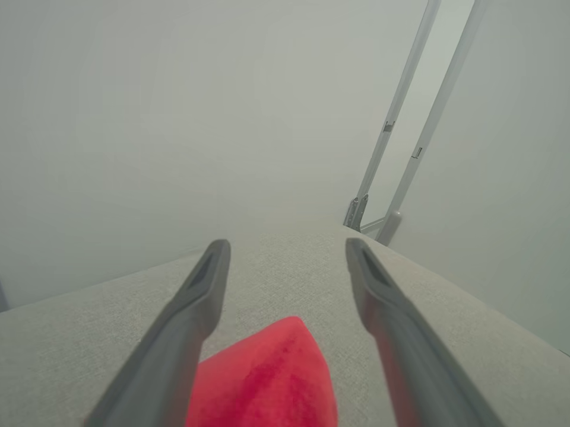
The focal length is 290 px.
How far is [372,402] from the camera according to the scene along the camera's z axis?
22.3cm

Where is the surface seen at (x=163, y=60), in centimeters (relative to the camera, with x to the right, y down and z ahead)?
(-18.6, -23.5, 45.1)

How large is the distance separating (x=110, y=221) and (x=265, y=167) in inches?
13.66

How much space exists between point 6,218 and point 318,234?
18.52 inches

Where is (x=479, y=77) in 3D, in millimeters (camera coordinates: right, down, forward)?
(443, -311, 642)

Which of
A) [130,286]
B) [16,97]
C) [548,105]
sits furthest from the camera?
[548,105]

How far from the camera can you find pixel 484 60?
63.0cm

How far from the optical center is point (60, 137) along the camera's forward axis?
1.342ft

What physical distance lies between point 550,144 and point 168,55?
0.780 meters

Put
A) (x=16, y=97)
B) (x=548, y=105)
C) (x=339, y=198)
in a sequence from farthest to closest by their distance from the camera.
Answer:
(x=339, y=198) → (x=548, y=105) → (x=16, y=97)

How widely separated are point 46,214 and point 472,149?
2.862 feet

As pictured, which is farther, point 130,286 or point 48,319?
point 130,286

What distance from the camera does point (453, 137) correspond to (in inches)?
27.85

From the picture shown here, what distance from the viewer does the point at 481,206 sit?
2.319 ft

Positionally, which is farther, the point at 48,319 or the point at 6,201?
the point at 6,201

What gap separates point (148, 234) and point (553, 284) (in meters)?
0.942

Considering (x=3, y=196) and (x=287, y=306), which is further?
(x=3, y=196)

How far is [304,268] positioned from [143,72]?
37.8 centimetres

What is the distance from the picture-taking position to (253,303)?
30.0cm

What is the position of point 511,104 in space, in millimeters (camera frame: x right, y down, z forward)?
(500, -243, 616)

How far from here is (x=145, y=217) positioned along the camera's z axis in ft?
1.823

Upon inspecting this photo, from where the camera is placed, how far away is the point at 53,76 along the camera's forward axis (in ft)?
1.221

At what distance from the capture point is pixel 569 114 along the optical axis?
0.569 meters
